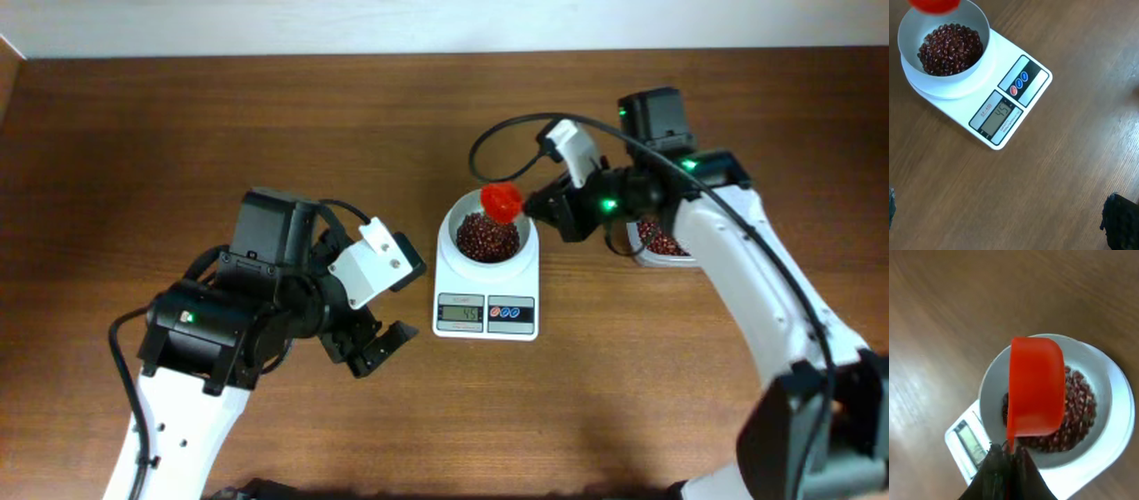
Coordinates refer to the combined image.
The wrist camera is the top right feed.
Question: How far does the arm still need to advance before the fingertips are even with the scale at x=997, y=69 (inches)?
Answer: 11.1

